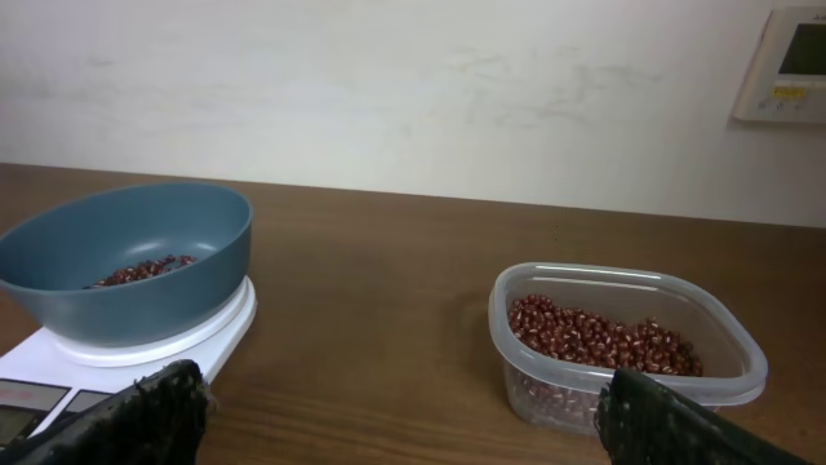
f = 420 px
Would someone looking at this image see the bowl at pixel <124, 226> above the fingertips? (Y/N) Y.
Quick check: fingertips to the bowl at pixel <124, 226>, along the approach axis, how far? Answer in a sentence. The remaining forward travel before the fingers are even with the bowl at pixel <124, 226> is 267 mm.
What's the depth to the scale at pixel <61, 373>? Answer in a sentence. The z-distance from the camera to the scale at pixel <61, 373> is 289 mm.
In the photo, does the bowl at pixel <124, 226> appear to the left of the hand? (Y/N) Y.
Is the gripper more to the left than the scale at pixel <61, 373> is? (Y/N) N.
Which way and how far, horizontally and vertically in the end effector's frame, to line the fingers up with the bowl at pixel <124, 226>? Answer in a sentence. To line the gripper up with the bowl at pixel <124, 226> in its own frame, it should move 257 mm to the left and 80 mm down.
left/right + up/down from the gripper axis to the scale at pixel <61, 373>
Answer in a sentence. In the gripper's frame, pointing the fingers straight at the scale at pixel <61, 373> calls for a shift of 244 mm to the left and 139 mm down.
